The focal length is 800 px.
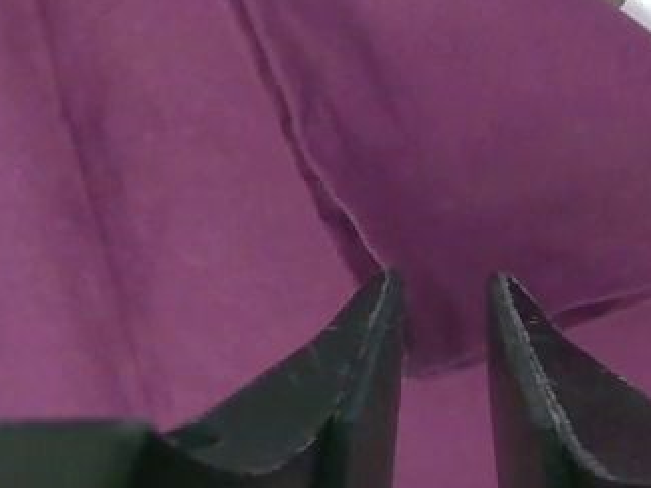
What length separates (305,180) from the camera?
19.6 cm

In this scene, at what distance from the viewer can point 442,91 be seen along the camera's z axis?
17.0 centimetres

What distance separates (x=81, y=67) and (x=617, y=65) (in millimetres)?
126

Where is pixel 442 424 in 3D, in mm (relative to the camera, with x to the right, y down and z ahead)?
(31, 47, 210)

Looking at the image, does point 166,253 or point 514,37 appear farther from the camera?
point 166,253

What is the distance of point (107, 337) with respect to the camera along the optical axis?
22.5cm

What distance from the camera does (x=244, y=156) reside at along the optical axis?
20.0 cm

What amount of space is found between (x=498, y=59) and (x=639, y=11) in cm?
3.3

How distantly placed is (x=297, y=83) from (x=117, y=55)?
0.048 m

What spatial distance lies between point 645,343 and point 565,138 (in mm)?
56

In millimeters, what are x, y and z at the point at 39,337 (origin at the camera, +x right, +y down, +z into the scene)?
(-76, 25, 229)

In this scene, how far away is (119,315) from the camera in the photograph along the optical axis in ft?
0.732

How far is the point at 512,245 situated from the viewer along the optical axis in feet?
0.591

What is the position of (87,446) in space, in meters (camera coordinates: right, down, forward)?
(-0.010, 0.009, 0.036)

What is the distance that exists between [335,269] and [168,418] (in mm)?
71

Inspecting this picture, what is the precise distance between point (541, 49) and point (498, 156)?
0.025 metres

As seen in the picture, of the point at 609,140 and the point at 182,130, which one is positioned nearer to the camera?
the point at 609,140

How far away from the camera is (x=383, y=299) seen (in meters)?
0.128

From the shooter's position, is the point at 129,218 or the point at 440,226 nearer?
the point at 440,226

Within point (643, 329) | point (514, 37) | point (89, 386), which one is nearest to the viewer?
point (514, 37)

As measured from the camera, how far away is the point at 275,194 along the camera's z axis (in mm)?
201

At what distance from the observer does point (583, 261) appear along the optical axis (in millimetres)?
175

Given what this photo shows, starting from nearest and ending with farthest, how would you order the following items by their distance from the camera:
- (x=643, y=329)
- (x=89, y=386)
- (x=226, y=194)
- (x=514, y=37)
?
(x=514, y=37) < (x=643, y=329) < (x=226, y=194) < (x=89, y=386)
